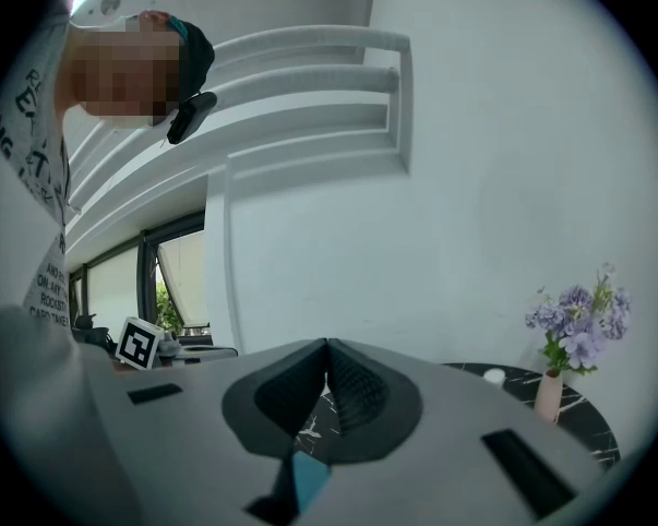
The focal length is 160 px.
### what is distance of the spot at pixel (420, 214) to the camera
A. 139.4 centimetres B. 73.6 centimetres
B.

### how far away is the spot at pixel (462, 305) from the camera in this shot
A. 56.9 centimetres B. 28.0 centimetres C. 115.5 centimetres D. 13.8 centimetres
A.

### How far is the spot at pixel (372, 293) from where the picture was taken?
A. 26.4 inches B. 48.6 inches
A.

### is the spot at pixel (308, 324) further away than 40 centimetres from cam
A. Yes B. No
A.

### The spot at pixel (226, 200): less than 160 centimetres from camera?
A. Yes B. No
A.

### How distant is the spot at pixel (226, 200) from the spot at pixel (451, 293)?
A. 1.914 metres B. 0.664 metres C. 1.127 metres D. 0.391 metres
C.

